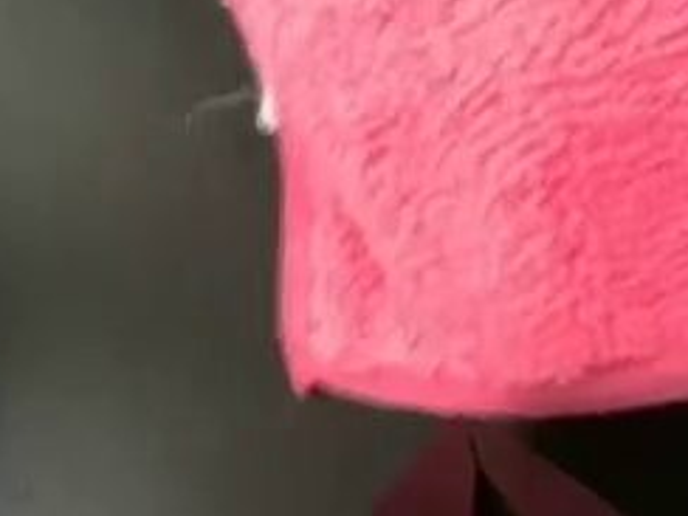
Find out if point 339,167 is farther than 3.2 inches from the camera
yes
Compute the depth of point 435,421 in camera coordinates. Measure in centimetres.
12.5 centimetres
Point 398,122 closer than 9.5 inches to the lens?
yes
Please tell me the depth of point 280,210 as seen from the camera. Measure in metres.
0.139 metres
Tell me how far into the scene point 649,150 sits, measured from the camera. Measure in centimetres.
10.0 centimetres
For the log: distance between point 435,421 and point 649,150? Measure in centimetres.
4.8 centimetres
